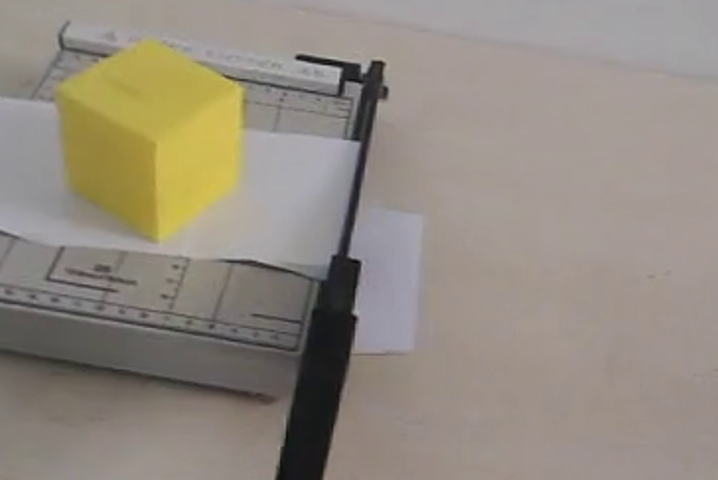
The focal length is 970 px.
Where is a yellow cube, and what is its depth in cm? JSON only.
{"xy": [148, 117], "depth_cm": 43.0}
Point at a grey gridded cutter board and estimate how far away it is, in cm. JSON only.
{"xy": [221, 324], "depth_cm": 43.4}
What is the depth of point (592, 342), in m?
0.510
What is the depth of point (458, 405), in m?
0.470
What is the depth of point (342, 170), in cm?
51.7
